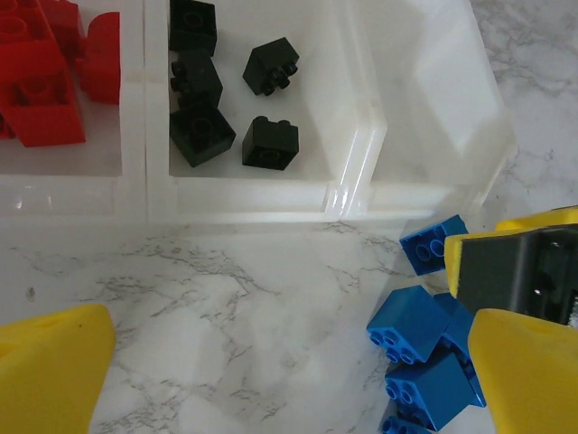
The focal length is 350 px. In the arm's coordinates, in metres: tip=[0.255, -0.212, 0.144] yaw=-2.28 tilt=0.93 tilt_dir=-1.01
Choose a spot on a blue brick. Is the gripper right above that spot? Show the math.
Blue brick: pixel (408, 325)
Where the gripper would land: (209, 335)
Offset right in the image ≈ 0.120 m
Offset up in the image ≈ 0.009 m
Image right, in the arm's axes = (cos(yaw), sin(yaw)) = (cos(-2.28), sin(-2.28)) = (-0.651, -0.759)
Image up, in the arm's axes = (-sin(yaw), cos(yaw)) = (0.759, -0.651)
Move = offset right × image right + offset up × image up = 0.120 × (-0.651, -0.759) + 0.009 × (0.759, -0.651) = (-0.071, -0.097) m
Goal = tip + move = (0.255, -0.212) + (-0.071, -0.097) = (0.184, -0.309) m
Distance to move = √((-0.071)² + (-0.097)²) = 0.120 m
Lined up (within 0.02 m)? 0.120 ≥ 0.02, so no
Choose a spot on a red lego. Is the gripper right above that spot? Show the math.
Red lego: pixel (99, 65)
Where the gripper would land: (209, 335)
Offset right in the image ≈ -0.084 m
Offset up in the image ≈ 0.148 m
Image right, in the arm's axes = (cos(yaw), sin(yaw)) = (cos(-2.28), sin(-2.28)) = (-0.651, -0.759)
Image up, in the arm's axes = (-sin(yaw), cos(yaw)) = (0.759, -0.651)
Move = offset right × image right + offset up × image up = -0.084 × (-0.651, -0.759) + 0.148 × (0.759, -0.651) = (0.167, -0.033) m
Goal = tip + move = (0.255, -0.212) + (0.167, -0.033) = (0.422, -0.245) m
Distance to move = √(0.167² + (-0.033)²) = 0.170 m
Lined up (within 0.02 m)? 0.170 ≥ 0.02, so no
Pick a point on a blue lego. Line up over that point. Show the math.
Blue lego: pixel (422, 246)
Where the gripper would land: (209, 335)
Offset right in the image ≈ 0.140 m
Offset up in the image ≈ 0.063 m
Image right, in the arm's axes = (cos(yaw), sin(yaw)) = (cos(-2.28), sin(-2.28)) = (-0.651, -0.759)
Image up, in the arm's axes = (-sin(yaw), cos(yaw)) = (0.759, -0.651)
Move = offset right × image right + offset up × image up = 0.140 × (-0.651, -0.759) + 0.063 × (0.759, -0.651) = (-0.043, -0.147) m
Goal = tip + move = (0.255, -0.212) + (-0.043, -0.147) = (0.212, -0.359) m
Distance to move = √((-0.043)² + (-0.147)²) = 0.153 m
Lined up to begin with (within 0.02 m)? 0.153 ≥ 0.02, so no
